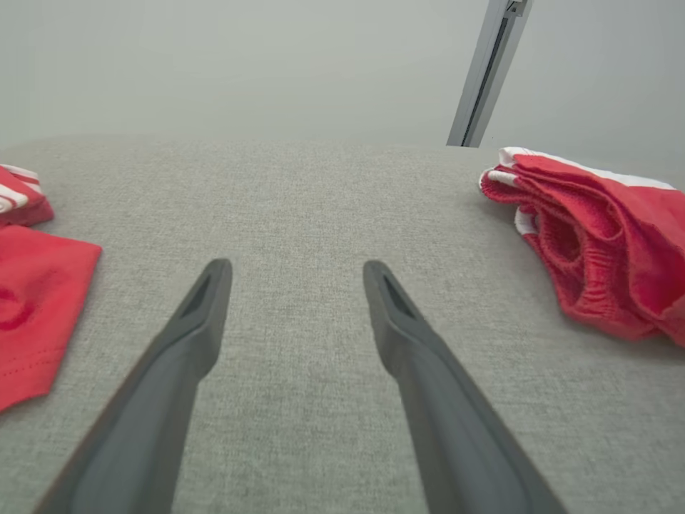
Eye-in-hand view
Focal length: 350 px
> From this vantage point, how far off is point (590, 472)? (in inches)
5.5
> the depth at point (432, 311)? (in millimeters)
188
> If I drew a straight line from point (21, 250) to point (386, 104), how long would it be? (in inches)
23.8
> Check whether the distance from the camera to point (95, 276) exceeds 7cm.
yes
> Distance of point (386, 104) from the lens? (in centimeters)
64.2
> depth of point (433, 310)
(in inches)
7.4
